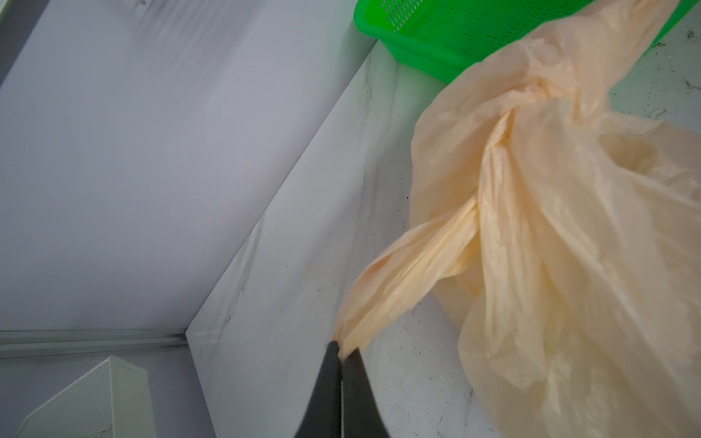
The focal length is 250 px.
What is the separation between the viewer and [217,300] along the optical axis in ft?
1.710

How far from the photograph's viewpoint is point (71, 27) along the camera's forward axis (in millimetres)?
274

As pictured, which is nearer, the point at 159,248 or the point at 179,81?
the point at 179,81

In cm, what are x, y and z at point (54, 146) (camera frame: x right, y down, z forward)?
(-36.6, -8.2, 31.0)

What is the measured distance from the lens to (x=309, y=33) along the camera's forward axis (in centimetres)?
43.6

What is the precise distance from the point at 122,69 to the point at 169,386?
51.6cm

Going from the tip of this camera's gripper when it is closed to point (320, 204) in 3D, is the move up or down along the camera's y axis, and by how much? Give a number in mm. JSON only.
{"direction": "up", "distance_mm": 70}

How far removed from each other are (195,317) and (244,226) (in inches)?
8.46

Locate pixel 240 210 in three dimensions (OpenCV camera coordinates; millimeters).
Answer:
(-218, -10, 518)

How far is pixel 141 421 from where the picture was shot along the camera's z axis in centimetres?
28.8

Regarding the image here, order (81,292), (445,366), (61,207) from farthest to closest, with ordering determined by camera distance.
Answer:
(81,292) → (61,207) → (445,366)

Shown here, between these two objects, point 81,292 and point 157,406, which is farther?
point 157,406

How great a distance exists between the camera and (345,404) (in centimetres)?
6.6

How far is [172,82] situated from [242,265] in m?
0.320

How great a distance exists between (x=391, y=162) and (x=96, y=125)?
1.346 feet

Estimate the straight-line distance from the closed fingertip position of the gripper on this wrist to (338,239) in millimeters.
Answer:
313

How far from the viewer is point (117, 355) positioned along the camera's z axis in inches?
18.29

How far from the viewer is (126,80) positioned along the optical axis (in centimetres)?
32.2

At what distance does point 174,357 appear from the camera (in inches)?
20.93

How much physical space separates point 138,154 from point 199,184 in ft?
0.310

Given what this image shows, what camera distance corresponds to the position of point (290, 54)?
0.432 m

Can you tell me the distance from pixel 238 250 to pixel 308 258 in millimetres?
227

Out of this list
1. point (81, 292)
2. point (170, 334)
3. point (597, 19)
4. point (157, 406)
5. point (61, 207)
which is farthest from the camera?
point (170, 334)

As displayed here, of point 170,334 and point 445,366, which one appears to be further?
point 170,334

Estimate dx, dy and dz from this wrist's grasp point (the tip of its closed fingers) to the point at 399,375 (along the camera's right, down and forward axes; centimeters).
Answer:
(6.8, 13.1, 20.6)

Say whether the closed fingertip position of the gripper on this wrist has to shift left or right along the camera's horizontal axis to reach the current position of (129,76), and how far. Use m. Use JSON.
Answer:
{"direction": "left", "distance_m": 0.280}

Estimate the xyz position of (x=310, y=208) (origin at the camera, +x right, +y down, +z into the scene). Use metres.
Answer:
(-0.064, -0.013, 0.460)
